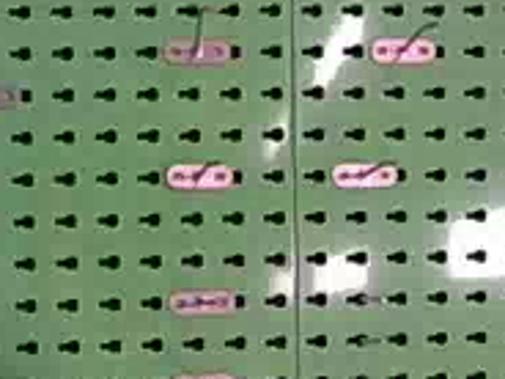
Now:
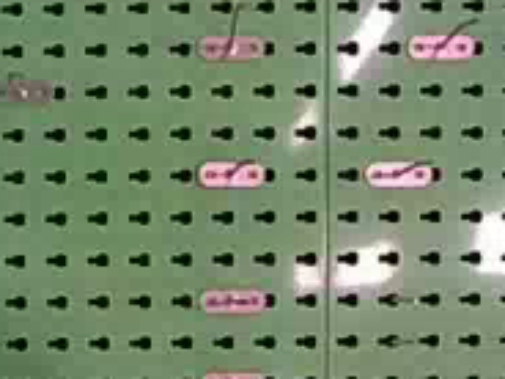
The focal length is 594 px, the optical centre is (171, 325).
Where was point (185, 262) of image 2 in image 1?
[154, 264]
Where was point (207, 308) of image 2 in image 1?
[177, 310]
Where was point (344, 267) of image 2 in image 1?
[313, 267]
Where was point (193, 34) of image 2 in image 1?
[159, 37]
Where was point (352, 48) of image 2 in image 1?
[317, 51]
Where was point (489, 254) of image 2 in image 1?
[455, 253]
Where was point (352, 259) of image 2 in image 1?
[321, 259]
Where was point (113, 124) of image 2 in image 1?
[81, 127]
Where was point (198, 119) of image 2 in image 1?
[166, 121]
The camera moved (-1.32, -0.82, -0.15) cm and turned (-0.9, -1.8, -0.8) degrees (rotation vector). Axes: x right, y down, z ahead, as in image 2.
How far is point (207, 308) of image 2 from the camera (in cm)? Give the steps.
In image 1: (177, 310)
Lens distortion: small
Corrected for the turn = (177, 310) rotated by (0.9, 1.8, 0.8) degrees = (196, 301)
Parallax in x = 196 - 207 = -11 px
Pixels from centre = 196 - 171 = 25 px
Depth = (focal length * move right - pixels from centre * move ahead) / parallax = (594 * (-1.32) - 25 * (-0.15)) / (-11) = (-784.08 - (-3.75)) / (-11) = -780.33 / (-11) = 70.9 cm
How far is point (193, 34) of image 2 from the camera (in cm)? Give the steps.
In image 1: (159, 37)
Lens distortion: small
Corrected for the turn = (159, 37) rotated by (0.9, 1.8, 0.8) degrees = (182, 25)
Parallax in x = 182 - 193 = -11 px
Pixels from centre = 182 - 171 = 11 px
Depth = (focal length * move right - pixels from centre * move ahead) / parallax = (594 * (-1.32) - 11 * (-0.15)) / (-11) = (-784.08 - (-1.65)) / (-11) = -782.43 / (-11) = 71.1 cm
